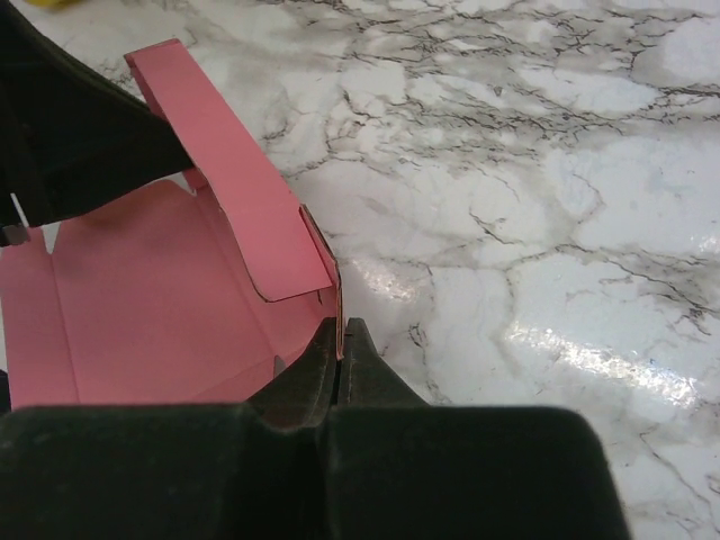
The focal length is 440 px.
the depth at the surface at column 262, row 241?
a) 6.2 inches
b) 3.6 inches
a)
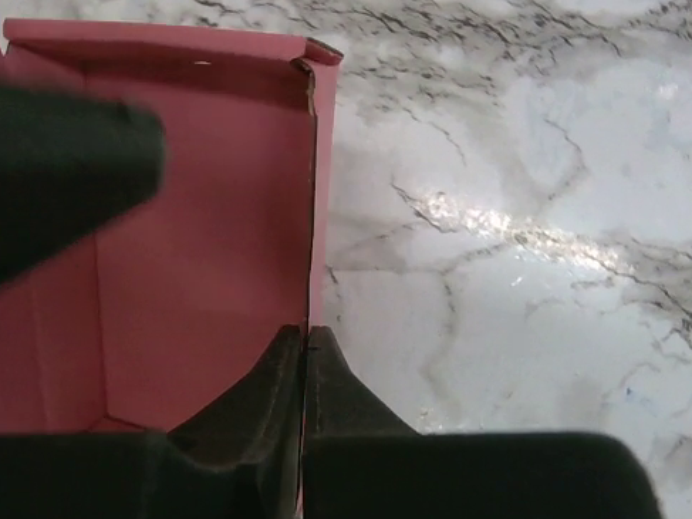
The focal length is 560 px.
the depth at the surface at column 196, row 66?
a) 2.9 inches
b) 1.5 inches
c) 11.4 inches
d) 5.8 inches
d)
